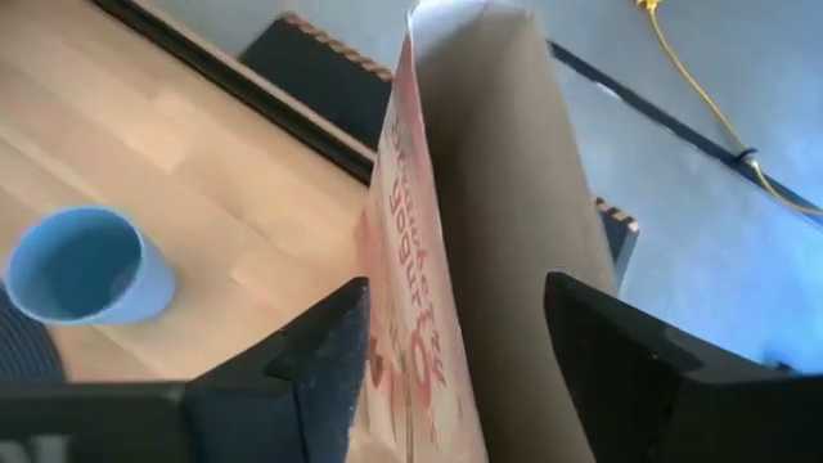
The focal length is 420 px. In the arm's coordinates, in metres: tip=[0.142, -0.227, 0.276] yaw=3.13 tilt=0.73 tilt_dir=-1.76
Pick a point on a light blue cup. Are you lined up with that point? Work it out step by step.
Light blue cup: pixel (90, 275)
Spot straight below the gripper: (370, 360)
Gap right in the picture: about -0.226 m
Gap up in the picture: about 0.057 m
Picture right, in the arm's axes = (cos(yaw), sin(yaw)) = (cos(3.13), sin(3.13)) = (-1.000, 0.012)
Picture up, in the arm's axes = (-sin(yaw), cos(yaw)) = (-0.012, -1.000)
Move = gap right * picture right + gap up * picture up = -0.226 * (-1.000, 0.012) + 0.057 * (-0.012, -1.000) = (0.225, -0.060) m
Target = tip + move = (0.142, -0.227) + (0.225, -0.060) = (0.367, -0.287) m
Length of the move = sqrt(0.225^2 + (-0.060)^2) = 0.233 m
Lined up (within 0.02 m)? 0.233 >= 0.02, so no
